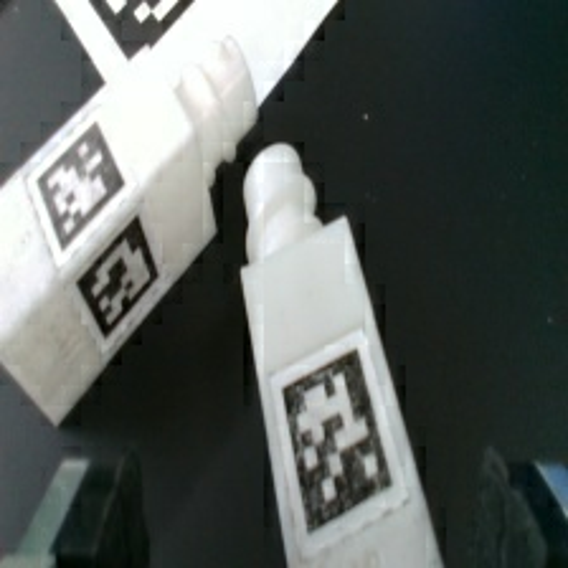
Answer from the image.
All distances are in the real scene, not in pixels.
Q: How far is it from the point at (x=472, y=422) over to the point at (x=244, y=434)?
A: 7.0 cm
Q: Which one is more in the foreground, the point at (x=158, y=498) or the point at (x=475, y=115)?
A: the point at (x=158, y=498)
Q: Distance of the point at (x=472, y=422) from the lens?
A: 12.3 cm
Q: Distance between the point at (x=475, y=115) and the point at (x=158, y=498) please
A: 14.1 cm
Q: Estimate the distance that separates the point at (x=84, y=277) and the point at (x=477, y=424).
A: 12.0 cm
